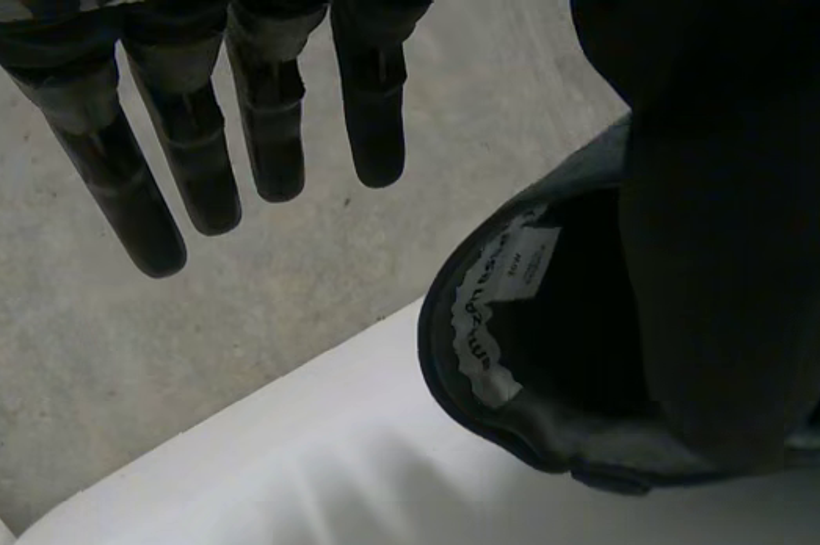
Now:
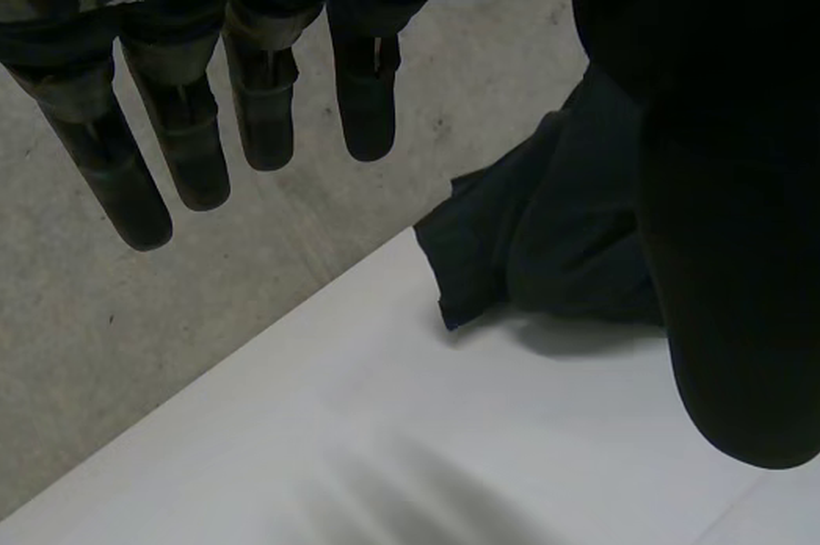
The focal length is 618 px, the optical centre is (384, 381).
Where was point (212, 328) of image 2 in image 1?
[456, 232]
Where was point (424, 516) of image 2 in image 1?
out of view
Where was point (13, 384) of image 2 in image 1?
[227, 264]
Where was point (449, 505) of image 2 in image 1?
out of view
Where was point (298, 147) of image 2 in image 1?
hidden
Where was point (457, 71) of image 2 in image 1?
out of view
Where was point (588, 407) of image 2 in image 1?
out of view
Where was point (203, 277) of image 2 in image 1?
[455, 167]
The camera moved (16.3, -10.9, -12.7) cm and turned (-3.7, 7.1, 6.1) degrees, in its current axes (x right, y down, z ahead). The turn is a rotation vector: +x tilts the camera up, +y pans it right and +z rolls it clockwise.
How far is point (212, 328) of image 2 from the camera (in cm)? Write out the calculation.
Match in image 1: (456, 232)
Lens distortion: small
Without the rotation = (456, 232) rotated by (3.7, -7.1, -6.1) degrees = (361, 187)
Shift in x = 361 − 212 = 149 px
Pixels from centre = 361 − 384 = -23 px
Depth = (focal length × move right − pixels from centre × move ahead) / shift = (618 × 16.3 − (-23) × (-12.7)) / 149 = (10073.4 − 292.1) / 149 = 9781.3 / 149 = 65.6 cm
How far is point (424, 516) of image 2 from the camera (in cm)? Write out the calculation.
Match in image 1: out of view, so can't triangulate
Estimated depth ≈ 27.2 cm
